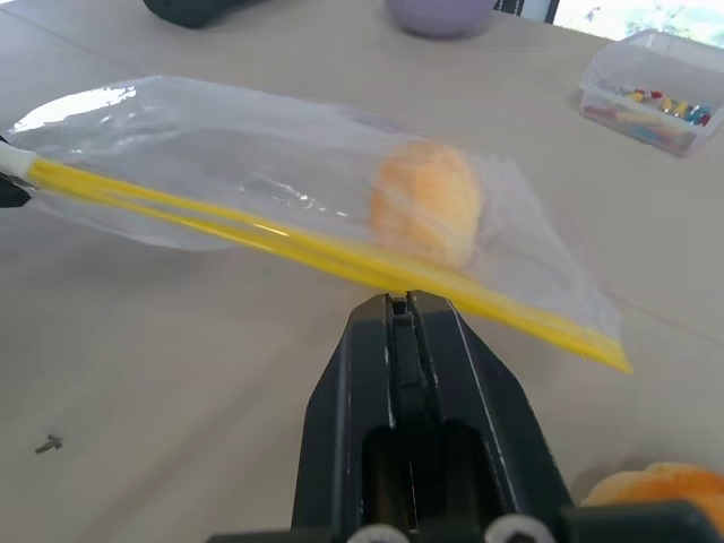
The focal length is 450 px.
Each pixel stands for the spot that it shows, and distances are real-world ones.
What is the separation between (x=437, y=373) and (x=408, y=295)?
0.079ft

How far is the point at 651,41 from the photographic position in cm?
36.8

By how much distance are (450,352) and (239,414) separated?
11.6 centimetres

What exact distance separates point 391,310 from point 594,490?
0.12 m

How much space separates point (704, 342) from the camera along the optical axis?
19.5 cm

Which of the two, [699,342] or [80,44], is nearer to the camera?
[699,342]

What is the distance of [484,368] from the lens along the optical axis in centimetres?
6.7

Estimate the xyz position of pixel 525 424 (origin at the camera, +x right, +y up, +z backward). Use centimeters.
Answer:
(2.3, -2.1, -6.1)

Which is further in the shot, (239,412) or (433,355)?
(239,412)

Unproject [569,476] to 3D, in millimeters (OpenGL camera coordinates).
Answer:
(74, -71, -154)

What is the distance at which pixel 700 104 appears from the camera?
333 millimetres

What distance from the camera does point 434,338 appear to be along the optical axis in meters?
0.07

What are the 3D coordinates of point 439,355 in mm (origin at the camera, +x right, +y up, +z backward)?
(13, -13, -68)

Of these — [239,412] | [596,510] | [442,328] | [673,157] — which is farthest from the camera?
[673,157]

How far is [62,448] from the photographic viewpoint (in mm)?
150

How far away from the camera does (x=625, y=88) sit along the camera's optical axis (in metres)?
0.35

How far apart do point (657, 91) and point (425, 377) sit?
39.3 cm

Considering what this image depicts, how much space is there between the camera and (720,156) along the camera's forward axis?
12.08 inches

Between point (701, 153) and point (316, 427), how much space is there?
0.37 metres

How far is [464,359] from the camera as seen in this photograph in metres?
0.07

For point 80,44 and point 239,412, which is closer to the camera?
point 239,412

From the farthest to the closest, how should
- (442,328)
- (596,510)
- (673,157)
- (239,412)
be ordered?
(673,157) → (239,412) → (442,328) → (596,510)
